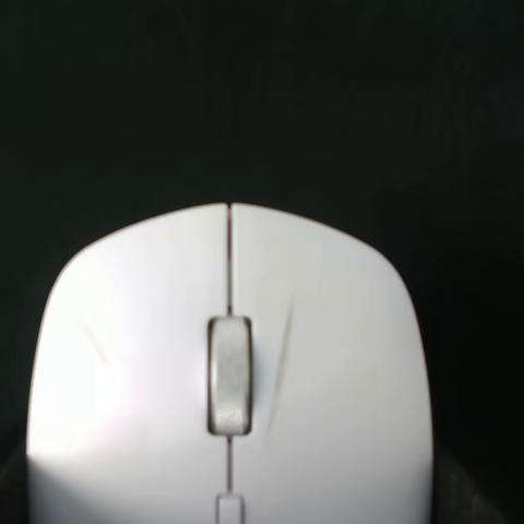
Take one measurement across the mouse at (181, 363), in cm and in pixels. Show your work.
True span: about 5.7 cm
Edge pixels: (34, 363), (425, 363)
Span in pixels = 425 - 34 = 391 px
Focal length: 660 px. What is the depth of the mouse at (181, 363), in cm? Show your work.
Depth = focal length * true span / span in pixels = 660 * 5.7 / 391 = 9.6 cm
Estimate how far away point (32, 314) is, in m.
0.155
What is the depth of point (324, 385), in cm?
9.2
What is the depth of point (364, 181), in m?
0.148
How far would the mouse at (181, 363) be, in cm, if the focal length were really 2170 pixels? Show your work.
Depth = focal length * true span / span in pixels = 2170 * 5.7 / 391 = 31.6 cm
